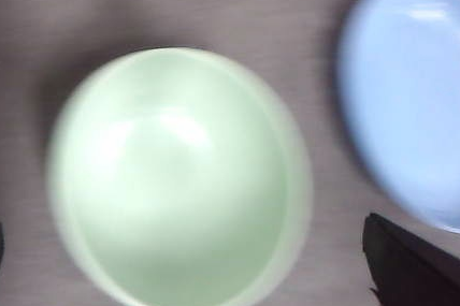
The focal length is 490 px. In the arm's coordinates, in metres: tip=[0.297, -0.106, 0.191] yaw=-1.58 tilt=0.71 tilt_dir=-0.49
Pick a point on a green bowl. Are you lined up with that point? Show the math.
Green bowl: at (181, 174)
Going straight down, the gripper lands at: (78, 238)
Gap right in the picture ≈ 0.063 m
Gap up in the picture ≈ 0.039 m
Picture right, in the arm's axes = (cos(yaw), sin(yaw)) = (cos(-1.58), sin(-1.58)) = (-0.009, -1.000)
Picture up, in the arm's axes = (-sin(yaw), cos(yaw)) = (1.000, -0.009)
Move = gap right × picture right + gap up × picture up = 0.063 × (-0.009, -1.000) + 0.039 × (1.000, -0.009) = (0.038, -0.063) m
New position = tip + move = (0.297, -0.106) + (0.038, -0.063) = (0.335, -0.169) m
Distance to move = √(0.038² + (-0.063)²) = 0.074 m
Lined up (within 0.02 m)? 0.074 ≥ 0.02, so no
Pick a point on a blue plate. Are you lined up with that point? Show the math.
Blue plate: at (429, 63)
Going straight down, the gripper lands at: (78, 238)
Gap right in the picture ≈ 0.274 m
Gap up in the picture ≈ 0.137 m
Picture right, in the arm's axes = (cos(yaw), sin(yaw)) = (cos(-1.58), sin(-1.58)) = (-0.009, -1.000)
Picture up, in the arm's axes = (-sin(yaw), cos(yaw)) = (1.000, -0.009)
Move = gap right × picture right + gap up × picture up = 0.274 × (-0.009, -1.000) + 0.137 × (1.000, -0.009) = (0.135, -0.275) m
New position = tip + move = (0.297, -0.106) + (0.135, -0.275) = (0.432, -0.381) m
Distance to move = √(0.135² + (-0.275)²) = 0.306 m
Lined up (within 0.02 m)? 0.306 ≥ 0.02, so no
